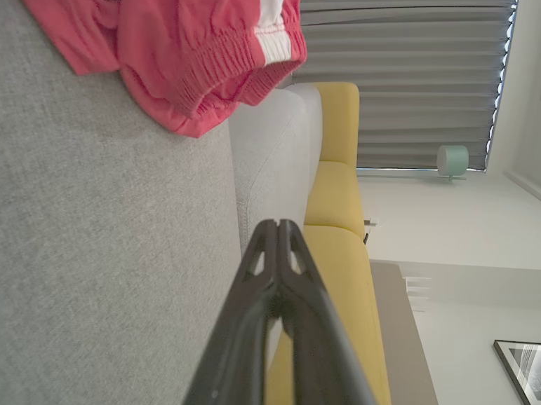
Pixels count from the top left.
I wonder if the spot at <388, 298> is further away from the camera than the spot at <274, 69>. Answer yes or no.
yes
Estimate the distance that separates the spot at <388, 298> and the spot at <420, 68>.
Around 2.59 m, point to point.
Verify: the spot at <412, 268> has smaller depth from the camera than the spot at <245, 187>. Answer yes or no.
no
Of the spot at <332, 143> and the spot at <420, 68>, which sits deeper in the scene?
The more distant is the spot at <420, 68>.
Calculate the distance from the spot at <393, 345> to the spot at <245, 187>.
My estimate is 1.17 m.
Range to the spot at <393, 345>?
Its depth is about 1.45 m.
